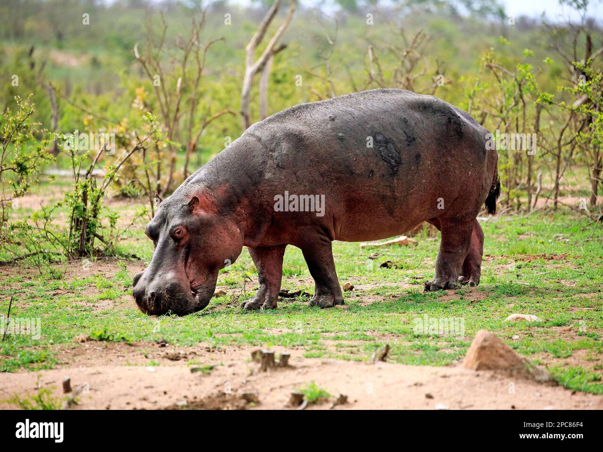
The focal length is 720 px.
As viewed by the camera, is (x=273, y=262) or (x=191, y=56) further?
(x=191, y=56)

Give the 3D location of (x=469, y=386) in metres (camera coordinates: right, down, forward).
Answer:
(1.10, 1.05, 4.73)

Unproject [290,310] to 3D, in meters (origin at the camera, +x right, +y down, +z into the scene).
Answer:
(-0.12, 0.91, 7.75)

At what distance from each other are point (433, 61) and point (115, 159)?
19.8 metres

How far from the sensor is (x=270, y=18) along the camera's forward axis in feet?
63.3

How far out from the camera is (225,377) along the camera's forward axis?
199 inches

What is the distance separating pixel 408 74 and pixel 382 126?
700cm

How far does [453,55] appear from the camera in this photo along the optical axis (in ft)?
161

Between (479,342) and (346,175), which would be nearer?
(479,342)

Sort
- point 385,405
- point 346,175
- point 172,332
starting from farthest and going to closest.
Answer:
point 346,175 → point 172,332 → point 385,405

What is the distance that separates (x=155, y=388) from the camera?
487 cm

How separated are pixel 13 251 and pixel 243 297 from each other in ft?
14.0

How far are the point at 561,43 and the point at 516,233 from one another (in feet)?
21.9

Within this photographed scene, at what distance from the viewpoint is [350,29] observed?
6776 cm

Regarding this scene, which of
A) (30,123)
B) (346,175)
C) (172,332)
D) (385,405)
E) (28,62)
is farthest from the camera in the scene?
(28,62)

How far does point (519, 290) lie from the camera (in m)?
8.23

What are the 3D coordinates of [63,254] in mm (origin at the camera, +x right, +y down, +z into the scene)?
(-3486, 418, 10537)

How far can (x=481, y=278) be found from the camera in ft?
30.3

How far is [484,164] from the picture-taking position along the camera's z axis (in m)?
8.58

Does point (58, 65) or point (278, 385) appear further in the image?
point (58, 65)

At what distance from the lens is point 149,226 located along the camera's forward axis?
24.2ft

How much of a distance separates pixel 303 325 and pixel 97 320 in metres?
2.14

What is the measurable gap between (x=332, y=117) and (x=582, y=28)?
8.12 metres
